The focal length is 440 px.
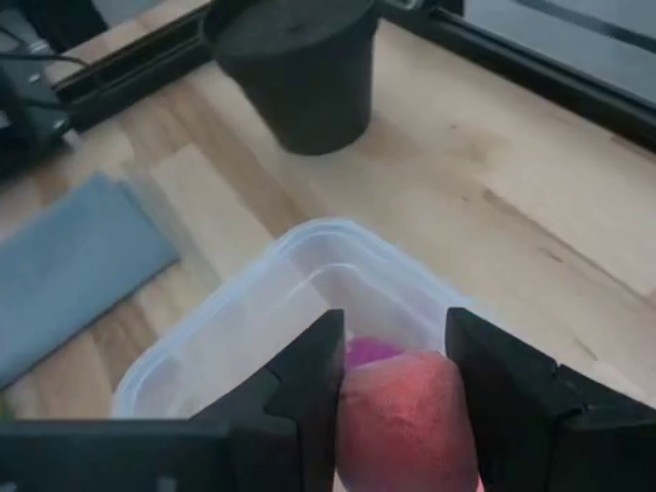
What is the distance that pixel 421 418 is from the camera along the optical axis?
0.081 m

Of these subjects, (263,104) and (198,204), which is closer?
(263,104)

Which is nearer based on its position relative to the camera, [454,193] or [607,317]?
[607,317]

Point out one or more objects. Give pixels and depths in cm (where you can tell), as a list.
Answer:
- small clear plastic tupperware tub (211, 358)
- pink-red toy fruit (403, 418): 8.1 cm

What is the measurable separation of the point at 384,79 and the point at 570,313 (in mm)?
251

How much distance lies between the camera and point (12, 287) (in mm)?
312

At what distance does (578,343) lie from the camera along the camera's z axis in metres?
0.223

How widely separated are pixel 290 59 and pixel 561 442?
258 millimetres

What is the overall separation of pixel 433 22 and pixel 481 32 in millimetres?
47

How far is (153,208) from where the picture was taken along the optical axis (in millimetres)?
355

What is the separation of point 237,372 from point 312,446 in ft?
0.441

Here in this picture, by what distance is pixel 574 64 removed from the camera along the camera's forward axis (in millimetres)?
325

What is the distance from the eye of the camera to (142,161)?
0.393 m

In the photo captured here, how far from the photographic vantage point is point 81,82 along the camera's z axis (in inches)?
17.91

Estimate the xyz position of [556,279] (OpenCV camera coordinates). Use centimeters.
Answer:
(13.1, 1.9, 24.6)

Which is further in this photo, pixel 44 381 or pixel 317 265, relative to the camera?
pixel 44 381

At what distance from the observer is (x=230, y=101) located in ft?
1.371

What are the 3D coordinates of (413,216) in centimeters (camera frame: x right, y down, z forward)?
(5.7, -2.0, 29.4)
